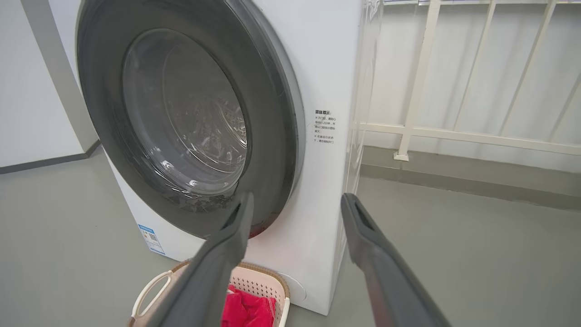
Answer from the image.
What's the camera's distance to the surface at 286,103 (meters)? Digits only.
0.272
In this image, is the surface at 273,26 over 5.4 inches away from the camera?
yes
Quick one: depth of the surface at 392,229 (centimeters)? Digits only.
79.3
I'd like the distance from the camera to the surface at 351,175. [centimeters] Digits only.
42.1
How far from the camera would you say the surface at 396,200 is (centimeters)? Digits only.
94.3
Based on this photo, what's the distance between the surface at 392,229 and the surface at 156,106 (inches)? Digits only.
32.0
